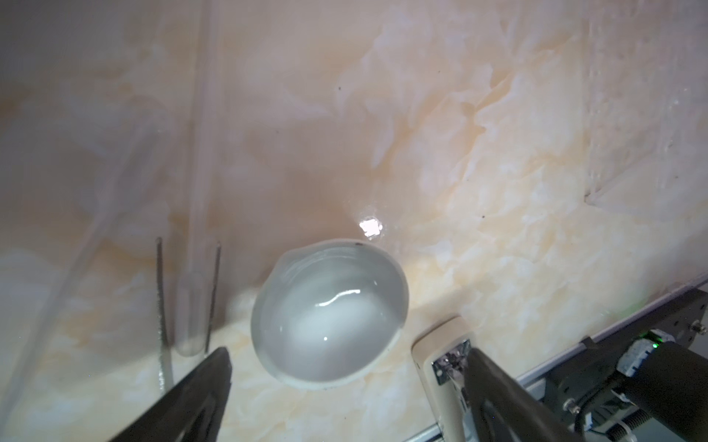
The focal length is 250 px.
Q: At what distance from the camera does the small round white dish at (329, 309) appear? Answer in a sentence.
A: The z-distance from the camera to the small round white dish at (329, 309) is 12.0 cm.
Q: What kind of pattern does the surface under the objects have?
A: Cream and tan marbling
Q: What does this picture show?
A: A small white dish sits on a glossy marbled surface in front of dark gripper fingers, with clear tube-like items and a thin pronged metal tool to the left, a beige object with metal parts beside it, and black equipment at the lower right.
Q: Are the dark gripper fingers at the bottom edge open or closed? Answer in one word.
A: Open
